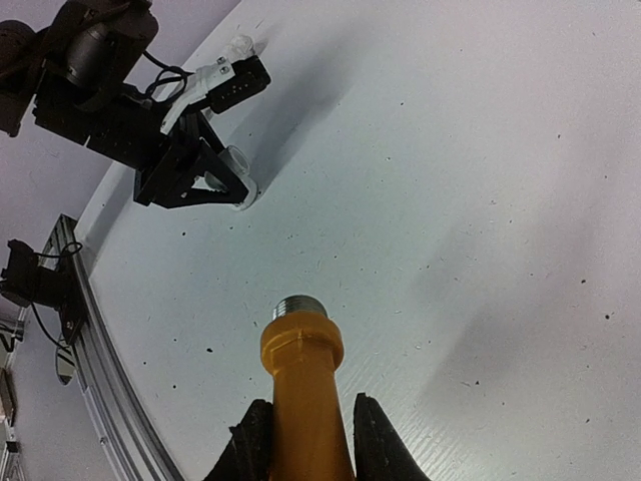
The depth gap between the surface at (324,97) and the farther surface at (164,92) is 22.6 cm.
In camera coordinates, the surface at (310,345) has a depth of 10.4 cm.
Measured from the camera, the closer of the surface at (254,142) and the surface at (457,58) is the surface at (457,58).
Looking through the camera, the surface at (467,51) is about 28.6 cm away.
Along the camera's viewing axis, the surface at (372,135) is 30.6 cm out.
